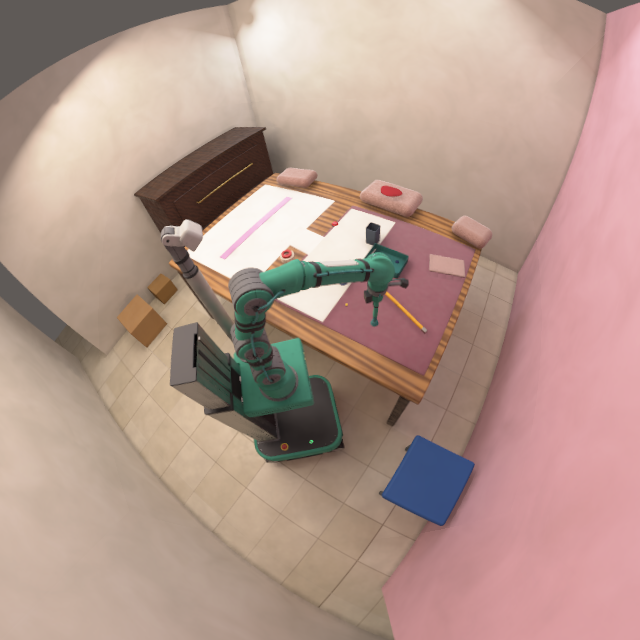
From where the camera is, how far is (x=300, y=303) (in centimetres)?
149.0

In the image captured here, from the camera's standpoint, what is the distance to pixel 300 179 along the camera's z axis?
208.1 centimetres

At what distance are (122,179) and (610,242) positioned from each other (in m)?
3.235

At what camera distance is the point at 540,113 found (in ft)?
3.805

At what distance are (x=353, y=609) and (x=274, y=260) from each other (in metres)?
2.353

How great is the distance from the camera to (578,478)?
0.439 meters

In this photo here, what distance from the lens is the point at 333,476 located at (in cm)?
165.6

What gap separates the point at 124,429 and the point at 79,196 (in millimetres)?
2022

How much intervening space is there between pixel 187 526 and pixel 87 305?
6.849ft

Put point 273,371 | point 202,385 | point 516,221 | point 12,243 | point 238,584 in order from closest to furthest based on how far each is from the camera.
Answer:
point 202,385
point 273,371
point 238,584
point 12,243
point 516,221

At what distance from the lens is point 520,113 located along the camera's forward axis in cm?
126.6

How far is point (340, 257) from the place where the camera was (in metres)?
1.640

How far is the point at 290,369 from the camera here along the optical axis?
3.671 feet

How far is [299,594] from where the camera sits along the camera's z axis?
120.7cm

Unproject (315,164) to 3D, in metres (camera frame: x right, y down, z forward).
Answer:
(-0.050, -1.744, 2.837)

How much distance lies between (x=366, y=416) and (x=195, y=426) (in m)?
1.295

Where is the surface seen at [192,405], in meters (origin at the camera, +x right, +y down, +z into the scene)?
(-1.018, 0.683, 2.026)

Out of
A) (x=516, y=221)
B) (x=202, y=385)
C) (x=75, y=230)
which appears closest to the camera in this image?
(x=202, y=385)

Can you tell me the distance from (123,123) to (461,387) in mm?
3445

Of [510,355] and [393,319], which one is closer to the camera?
[393,319]

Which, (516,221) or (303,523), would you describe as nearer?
(303,523)

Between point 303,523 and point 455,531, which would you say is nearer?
point 455,531

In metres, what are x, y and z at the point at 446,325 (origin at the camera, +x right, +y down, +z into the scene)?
(0.637, 0.028, 1.325)
